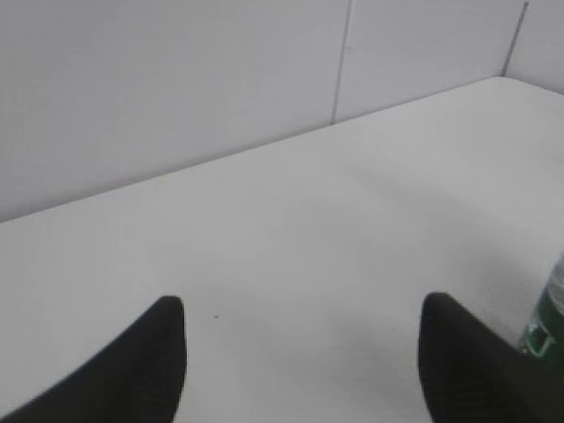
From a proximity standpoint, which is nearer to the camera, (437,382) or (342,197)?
(437,382)

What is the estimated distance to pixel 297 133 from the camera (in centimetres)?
56.2

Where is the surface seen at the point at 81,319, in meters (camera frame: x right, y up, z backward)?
(-0.126, -0.068, -0.317)

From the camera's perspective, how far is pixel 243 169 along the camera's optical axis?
0.488 metres

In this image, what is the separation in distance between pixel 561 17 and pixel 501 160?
1.084 ft

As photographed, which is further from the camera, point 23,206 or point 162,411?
point 23,206

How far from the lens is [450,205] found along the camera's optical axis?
1.499 ft

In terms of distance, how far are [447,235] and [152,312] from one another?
0.352 m

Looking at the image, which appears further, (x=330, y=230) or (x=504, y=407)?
(x=330, y=230)

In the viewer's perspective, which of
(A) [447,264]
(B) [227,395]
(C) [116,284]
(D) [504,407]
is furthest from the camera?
(A) [447,264]

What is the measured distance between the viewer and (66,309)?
0.325 meters

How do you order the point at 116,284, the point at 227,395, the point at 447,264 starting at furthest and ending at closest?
the point at 447,264, the point at 116,284, the point at 227,395

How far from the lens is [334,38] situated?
1.715 feet

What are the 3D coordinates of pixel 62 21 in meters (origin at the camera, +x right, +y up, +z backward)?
(-0.158, 0.137, -0.352)

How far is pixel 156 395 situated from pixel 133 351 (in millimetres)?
13

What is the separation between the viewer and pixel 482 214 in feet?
1.469

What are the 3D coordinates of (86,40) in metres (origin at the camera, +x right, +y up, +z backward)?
(-0.147, 0.129, -0.368)

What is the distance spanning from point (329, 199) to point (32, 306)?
0.252 m

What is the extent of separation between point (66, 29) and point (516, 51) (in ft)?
2.260

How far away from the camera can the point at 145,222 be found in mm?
407

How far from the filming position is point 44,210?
16.38 inches

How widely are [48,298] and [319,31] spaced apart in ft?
1.173

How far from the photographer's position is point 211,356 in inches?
11.79
